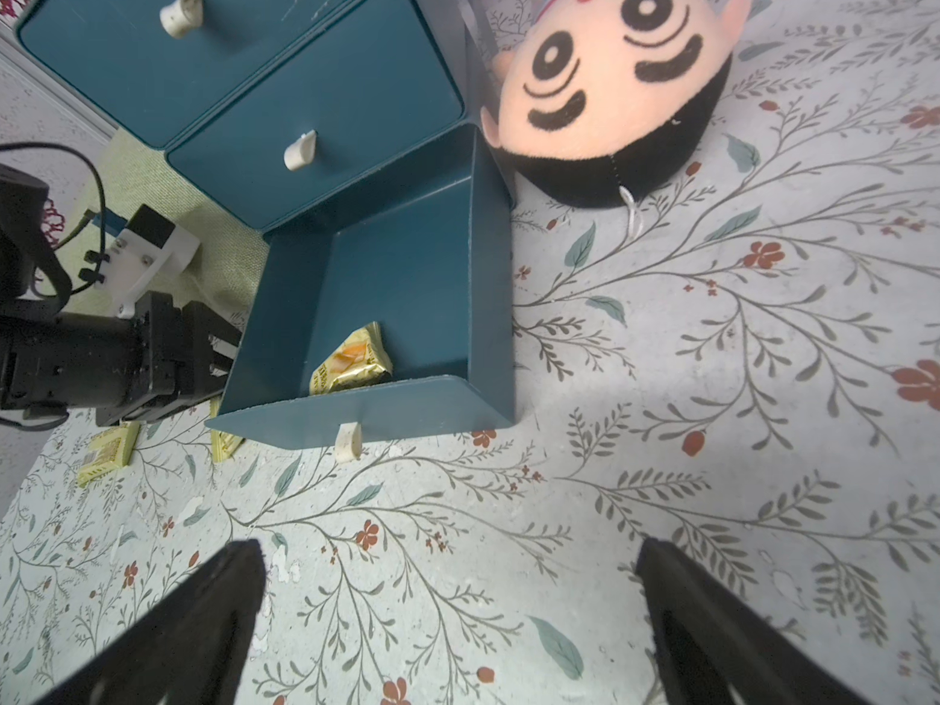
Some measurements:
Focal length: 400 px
Q1. I need the plush toy at the pulled-out bottom drawer at (396, 254). Do I move it left or right in the picture?
A1. left

Q2. On which side of the yellow cookie packet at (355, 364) do the gripper's jaws appear in the photo, left or right?
A2. right

Q3. Which way does the pulled-out bottom drawer at (396, 254) need to move relative to the camera to reach the teal drawer chest, farther or closer?
A3. closer

